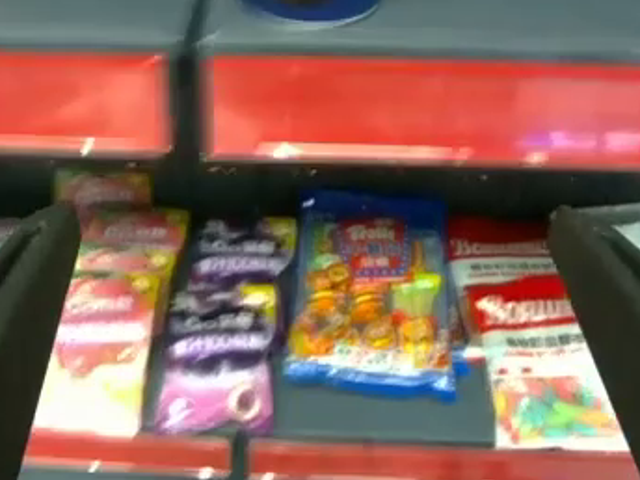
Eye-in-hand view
Estimate depth: the point at (609, 134). Tell me briefly.

That's 25.4 cm.

In three-dimensional space, how far apart are the bright foil snack packets located at (371, 287) and the point at (177, 90)? Tell me briefly.

Just about 39.9 cm.

Quick one: depth of the point at (492, 131)? Tell me briefly.

It's 25.2 cm away.

Range to the bright foil snack packets located at (371, 287)? Tell me briefly.

That's 61.8 cm.

How far away does the point at (412, 380) sit from the point where this was shot? Tell me briefly.

56.5 cm or so.

Find the depth of the point at (505, 205). Tell me briefly.

Approximately 73.0 cm.

